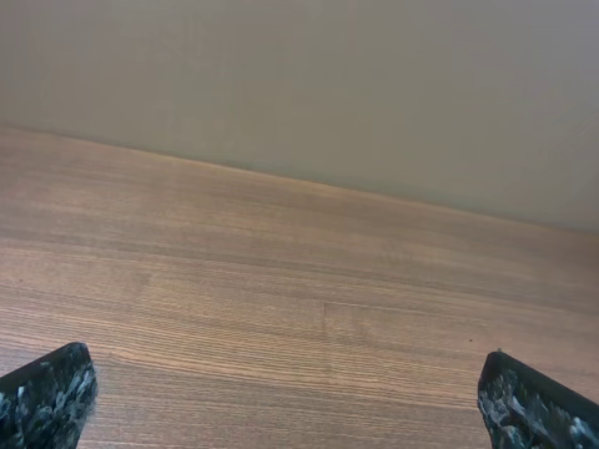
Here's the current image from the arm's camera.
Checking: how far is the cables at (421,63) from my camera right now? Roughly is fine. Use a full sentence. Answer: I don't see the cables anywhere in the frame.
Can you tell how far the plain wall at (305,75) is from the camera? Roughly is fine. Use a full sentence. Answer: Judging by eye, the plain wall at (305,75) is 56 cm from the camera.
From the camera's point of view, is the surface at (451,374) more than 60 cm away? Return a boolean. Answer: false
